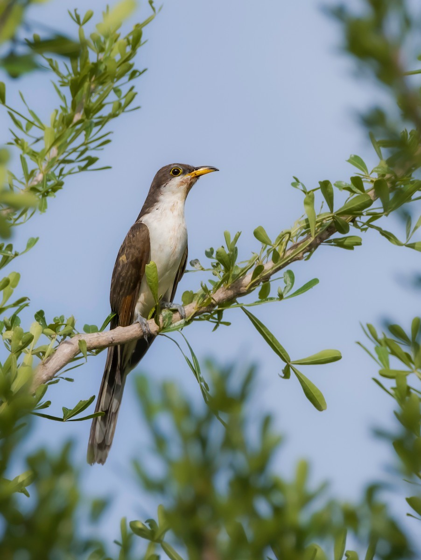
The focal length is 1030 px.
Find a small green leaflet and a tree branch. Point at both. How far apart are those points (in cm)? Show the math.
Small green leaflet: at (268, 337), depth ≈ 82.0 cm
Tree branch: at (191, 311), depth ≈ 87.0 cm
Gap across the image ≈ 6.5 cm
Depth gap = 87.0 - 82.0 = 5.0 cm
Straight-line distance = sqrt(gap across the image^2 + depth gap^2) = sqrt(6.5^2 + 5.0^2) = 8.2 cm
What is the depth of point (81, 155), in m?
0.89
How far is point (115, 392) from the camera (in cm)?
116.9
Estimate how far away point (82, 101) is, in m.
0.89
